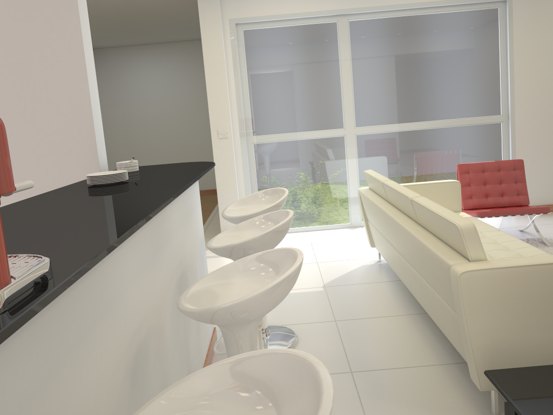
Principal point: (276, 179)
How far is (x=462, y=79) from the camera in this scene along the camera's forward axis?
594 centimetres

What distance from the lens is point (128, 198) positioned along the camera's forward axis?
75.3 inches

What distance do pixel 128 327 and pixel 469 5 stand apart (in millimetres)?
5742

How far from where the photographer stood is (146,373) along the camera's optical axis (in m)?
1.69

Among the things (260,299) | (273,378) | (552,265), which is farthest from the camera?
(552,265)

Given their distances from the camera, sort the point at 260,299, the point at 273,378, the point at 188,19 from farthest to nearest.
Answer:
the point at 188,19, the point at 260,299, the point at 273,378

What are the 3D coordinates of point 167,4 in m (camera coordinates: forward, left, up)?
(6.77, 1.55, 2.47)

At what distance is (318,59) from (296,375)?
5.31m

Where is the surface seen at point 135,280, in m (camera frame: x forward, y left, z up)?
(1.65, 0.49, -0.35)

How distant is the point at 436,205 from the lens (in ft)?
8.72

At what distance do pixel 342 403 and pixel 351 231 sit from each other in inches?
142

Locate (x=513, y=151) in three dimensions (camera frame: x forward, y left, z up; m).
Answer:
(5.99, -2.97, 0.35)

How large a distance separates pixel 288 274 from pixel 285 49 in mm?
4789

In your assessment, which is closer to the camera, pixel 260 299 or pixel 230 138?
pixel 260 299

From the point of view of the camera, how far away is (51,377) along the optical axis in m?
1.02

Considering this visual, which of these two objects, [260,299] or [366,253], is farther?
[366,253]

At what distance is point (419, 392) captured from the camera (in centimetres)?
250

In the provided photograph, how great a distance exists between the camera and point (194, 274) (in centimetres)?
272

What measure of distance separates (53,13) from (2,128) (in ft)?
8.17

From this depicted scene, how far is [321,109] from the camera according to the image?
5973 mm

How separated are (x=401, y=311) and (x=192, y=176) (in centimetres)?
195

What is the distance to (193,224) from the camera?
284 centimetres

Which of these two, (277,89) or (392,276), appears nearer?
(392,276)
